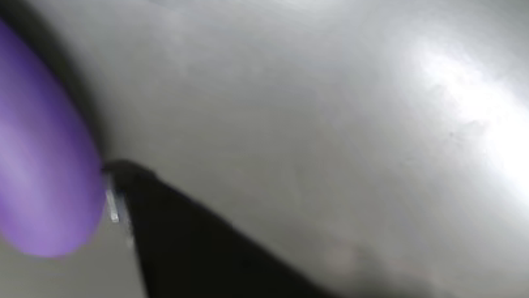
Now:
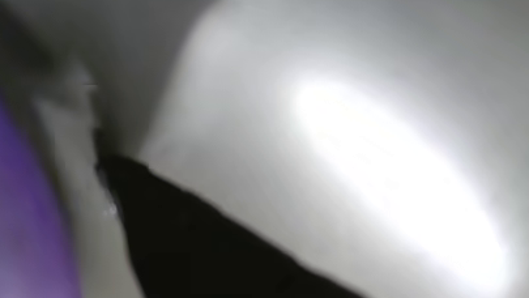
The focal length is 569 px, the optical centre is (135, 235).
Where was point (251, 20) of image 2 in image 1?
out of view
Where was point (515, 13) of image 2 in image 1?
out of view
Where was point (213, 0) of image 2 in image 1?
out of view
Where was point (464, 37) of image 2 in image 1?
out of view
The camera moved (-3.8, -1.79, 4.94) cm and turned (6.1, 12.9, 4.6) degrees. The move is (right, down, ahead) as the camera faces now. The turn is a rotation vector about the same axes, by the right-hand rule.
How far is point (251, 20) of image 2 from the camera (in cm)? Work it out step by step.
Match in image 1: out of view, so can't triangulate
Depth ≈ 10.4 cm
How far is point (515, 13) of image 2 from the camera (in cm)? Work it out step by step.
Match in image 1: out of view, so can't triangulate
Depth ≈ 10.0 cm
